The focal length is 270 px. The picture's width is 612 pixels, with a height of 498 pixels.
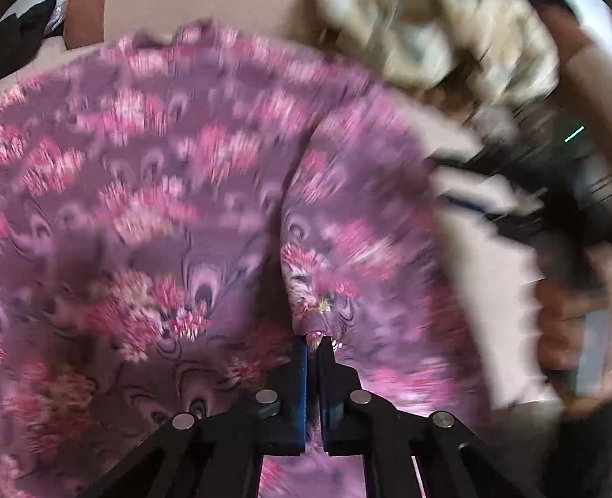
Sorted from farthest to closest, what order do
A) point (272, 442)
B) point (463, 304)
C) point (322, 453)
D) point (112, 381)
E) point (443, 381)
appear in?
point (463, 304), point (443, 381), point (322, 453), point (112, 381), point (272, 442)

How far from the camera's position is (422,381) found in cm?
16.4

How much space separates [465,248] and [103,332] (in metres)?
0.323

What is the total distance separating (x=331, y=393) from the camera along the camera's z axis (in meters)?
0.080

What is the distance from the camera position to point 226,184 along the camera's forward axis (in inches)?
7.02

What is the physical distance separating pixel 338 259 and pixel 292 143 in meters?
0.111

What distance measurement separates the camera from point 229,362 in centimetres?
13.1

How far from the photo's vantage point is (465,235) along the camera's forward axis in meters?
0.266

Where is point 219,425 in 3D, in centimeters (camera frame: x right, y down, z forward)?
(-2.5, 5.0, 6.2)

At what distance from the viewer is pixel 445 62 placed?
0.976 ft

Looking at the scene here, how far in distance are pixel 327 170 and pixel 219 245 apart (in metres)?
0.104

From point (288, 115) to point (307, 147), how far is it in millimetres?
46

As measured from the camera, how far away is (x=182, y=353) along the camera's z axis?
4.86 inches

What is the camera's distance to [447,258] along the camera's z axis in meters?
0.229

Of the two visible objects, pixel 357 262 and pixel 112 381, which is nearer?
pixel 112 381

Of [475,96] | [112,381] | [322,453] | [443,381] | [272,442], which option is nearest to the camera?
[272,442]

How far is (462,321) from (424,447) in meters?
0.175

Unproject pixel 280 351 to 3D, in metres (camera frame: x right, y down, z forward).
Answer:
(-0.015, 0.058, 0.144)

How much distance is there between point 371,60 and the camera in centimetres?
31.3

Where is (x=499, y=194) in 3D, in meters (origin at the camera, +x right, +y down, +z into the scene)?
(0.330, -0.101, 0.365)

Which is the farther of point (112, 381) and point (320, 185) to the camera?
point (320, 185)

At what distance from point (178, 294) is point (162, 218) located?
0.165ft

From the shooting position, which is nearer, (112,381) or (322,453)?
(112,381)
